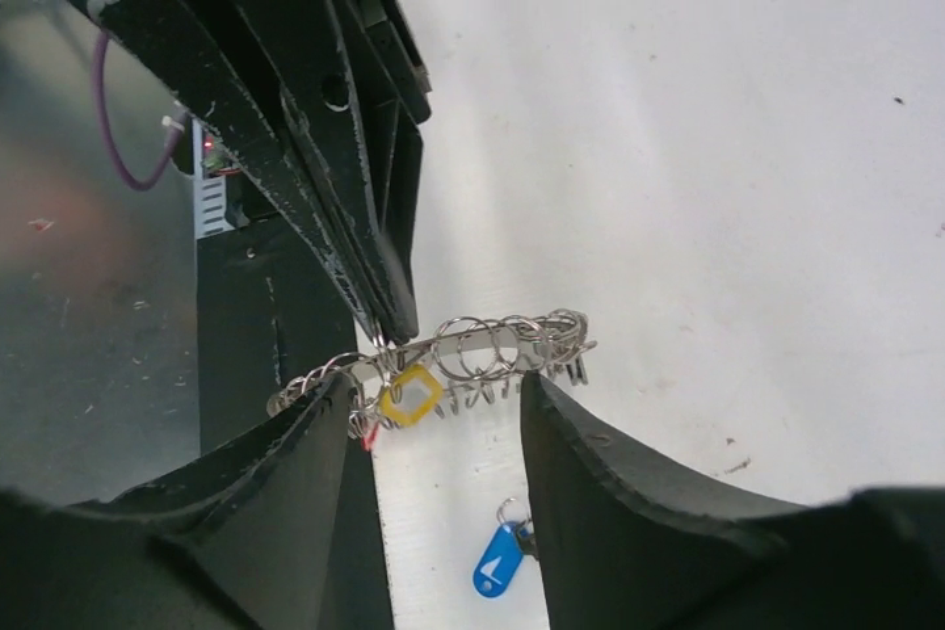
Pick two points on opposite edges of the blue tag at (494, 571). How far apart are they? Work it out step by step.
True size ≈ 4.2 cm
Endpoints: (482, 595), (515, 534)
Apparent size = sqrt((515 - 482)^2 + (595 - 534)^2) = 69 px
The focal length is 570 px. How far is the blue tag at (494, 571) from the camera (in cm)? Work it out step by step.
Depth = focal length * true size / apparent size = 570 * 4.2 / 69 = 34.7 cm
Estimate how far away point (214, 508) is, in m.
0.067
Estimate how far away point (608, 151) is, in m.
0.431
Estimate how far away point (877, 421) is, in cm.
34.6
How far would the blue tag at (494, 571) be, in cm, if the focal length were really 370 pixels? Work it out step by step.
Depth = focal length * true size / apparent size = 370 * 4.2 / 69 = 22.5 cm
